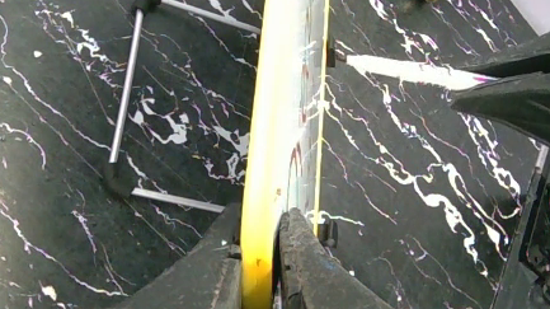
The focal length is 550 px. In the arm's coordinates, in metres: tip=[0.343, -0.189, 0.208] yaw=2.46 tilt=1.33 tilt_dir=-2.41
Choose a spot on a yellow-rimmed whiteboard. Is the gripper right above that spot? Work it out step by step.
Yellow-rimmed whiteboard: pixel (288, 92)
Spot straight below the gripper: (65, 300)
Error right in the picture ≈ -0.014 m, after correcting for the viewing angle (in raw pixels, the point is right of the landing spot)
Error up in the picture ≈ 0.020 m
Picture right, in the arm's axes = (cos(yaw), sin(yaw)) = (cos(2.46), sin(2.46)) = (-0.777, 0.630)
Picture up, in the arm's axes = (-sin(yaw), cos(yaw)) = (-0.630, -0.777)
Move = error right * picture right + error up * picture up = -0.014 * (-0.777, 0.630) + 0.020 * (-0.630, -0.777) = (-0.002, -0.024) m
Goal = tip + move = (0.343, -0.189) + (-0.002, -0.024) = (0.341, -0.213) m
Length of the move = sqrt((-0.002)^2 + (-0.024)^2) = 0.024 m
Lined up (within 0.02 m)? 0.024 >= 0.02, so no
